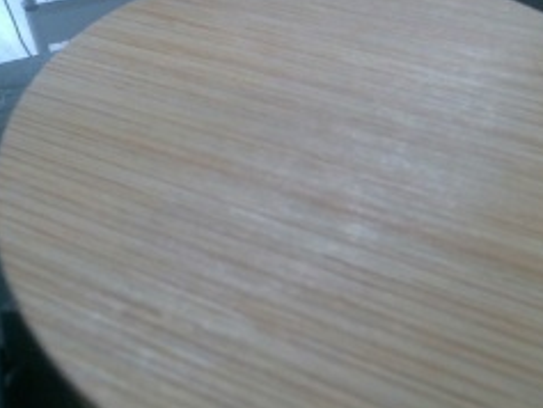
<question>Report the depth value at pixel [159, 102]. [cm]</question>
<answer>approximately 7 cm</answer>
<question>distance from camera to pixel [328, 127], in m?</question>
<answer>approximately 0.07 m</answer>
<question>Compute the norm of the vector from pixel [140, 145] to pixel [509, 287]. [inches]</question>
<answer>approximately 2 in</answer>
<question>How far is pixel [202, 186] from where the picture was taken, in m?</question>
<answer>approximately 0.06 m</answer>
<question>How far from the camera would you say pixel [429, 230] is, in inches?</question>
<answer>approximately 2 in</answer>
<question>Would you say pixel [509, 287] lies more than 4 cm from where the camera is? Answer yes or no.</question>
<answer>yes</answer>
